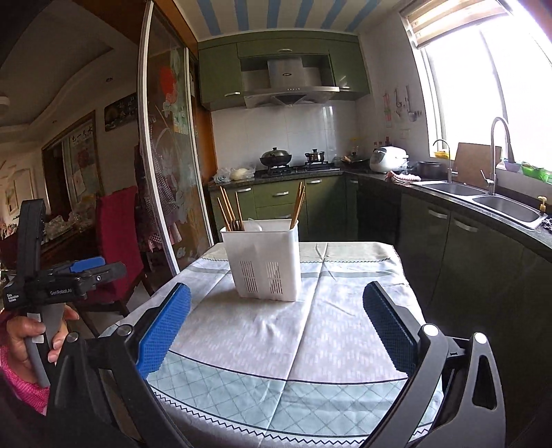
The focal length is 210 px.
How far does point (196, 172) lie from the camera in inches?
64.28

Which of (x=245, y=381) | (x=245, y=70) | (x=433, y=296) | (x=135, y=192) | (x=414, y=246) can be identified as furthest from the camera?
(x=245, y=70)

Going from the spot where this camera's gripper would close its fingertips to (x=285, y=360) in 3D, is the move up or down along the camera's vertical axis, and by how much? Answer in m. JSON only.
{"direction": "down", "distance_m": 0.166}

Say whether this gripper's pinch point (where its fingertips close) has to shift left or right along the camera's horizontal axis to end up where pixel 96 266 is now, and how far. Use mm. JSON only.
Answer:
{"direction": "left", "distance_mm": 204}

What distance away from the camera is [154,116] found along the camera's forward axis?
0.90 meters

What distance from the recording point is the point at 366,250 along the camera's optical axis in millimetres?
569

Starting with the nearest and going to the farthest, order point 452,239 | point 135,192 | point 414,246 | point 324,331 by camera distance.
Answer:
1. point 324,331
2. point 452,239
3. point 414,246
4. point 135,192

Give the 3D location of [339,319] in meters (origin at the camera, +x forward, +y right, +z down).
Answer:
(0.346, 0.117, 0.166)

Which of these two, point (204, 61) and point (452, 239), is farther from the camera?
point (204, 61)

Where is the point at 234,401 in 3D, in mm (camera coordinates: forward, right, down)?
(214, -54, 236)

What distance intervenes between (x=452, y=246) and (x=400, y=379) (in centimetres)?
77.3

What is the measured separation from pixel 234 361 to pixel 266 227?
260mm

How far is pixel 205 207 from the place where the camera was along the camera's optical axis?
177.5 centimetres

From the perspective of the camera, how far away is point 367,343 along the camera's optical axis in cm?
28.0

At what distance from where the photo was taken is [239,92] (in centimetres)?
172.1

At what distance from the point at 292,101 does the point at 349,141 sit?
843mm

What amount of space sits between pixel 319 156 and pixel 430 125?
3.805ft

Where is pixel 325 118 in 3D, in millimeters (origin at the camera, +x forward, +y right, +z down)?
(2203, 600, -1278)

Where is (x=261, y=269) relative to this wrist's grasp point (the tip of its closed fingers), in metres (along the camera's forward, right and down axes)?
(0.273, -0.025, 0.044)

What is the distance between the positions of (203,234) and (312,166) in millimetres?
1231

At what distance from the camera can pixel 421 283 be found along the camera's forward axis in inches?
36.33

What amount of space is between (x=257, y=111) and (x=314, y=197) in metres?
1.20

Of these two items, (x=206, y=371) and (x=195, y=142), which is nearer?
(x=206, y=371)

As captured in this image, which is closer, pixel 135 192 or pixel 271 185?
pixel 135 192

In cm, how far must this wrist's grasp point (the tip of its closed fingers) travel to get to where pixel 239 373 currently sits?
23.2

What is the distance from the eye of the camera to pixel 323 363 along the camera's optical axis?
0.26m

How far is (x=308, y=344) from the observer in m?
0.30
